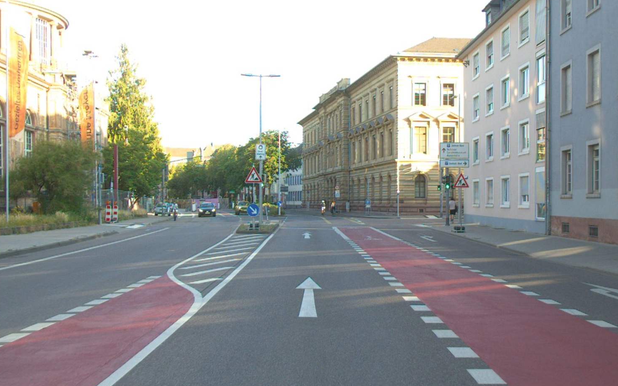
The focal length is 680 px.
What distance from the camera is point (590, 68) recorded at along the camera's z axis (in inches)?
1033

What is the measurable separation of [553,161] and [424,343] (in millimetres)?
25329

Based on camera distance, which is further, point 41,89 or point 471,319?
point 41,89

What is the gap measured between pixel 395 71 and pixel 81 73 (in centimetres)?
3629

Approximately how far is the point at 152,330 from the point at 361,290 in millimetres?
4575

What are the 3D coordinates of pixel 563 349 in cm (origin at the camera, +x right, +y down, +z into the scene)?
(264, 155, 688)

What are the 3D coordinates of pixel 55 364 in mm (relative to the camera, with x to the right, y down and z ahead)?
(-2303, 1493, 6257)

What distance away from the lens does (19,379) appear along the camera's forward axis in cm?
584

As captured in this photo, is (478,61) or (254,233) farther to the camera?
(478,61)

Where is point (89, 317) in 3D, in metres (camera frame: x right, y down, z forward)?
(-2.84, 1.54, 8.93)

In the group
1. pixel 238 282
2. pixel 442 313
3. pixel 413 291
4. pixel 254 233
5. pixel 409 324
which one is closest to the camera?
pixel 409 324

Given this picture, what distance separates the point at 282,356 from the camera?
6556 millimetres

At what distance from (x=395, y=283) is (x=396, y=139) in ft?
201

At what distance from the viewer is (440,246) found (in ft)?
77.4

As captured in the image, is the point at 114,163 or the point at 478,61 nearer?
the point at 478,61

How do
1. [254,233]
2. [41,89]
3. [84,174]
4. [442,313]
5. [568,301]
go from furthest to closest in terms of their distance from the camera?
[41,89] → [84,174] → [254,233] → [568,301] → [442,313]

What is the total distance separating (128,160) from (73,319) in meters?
55.0

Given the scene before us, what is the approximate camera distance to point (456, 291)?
1125cm

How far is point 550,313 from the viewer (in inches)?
365

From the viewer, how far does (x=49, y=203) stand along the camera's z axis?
42980 mm

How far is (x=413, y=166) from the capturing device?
7237 centimetres

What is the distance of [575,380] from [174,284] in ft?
26.1

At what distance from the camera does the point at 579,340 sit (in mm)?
7343
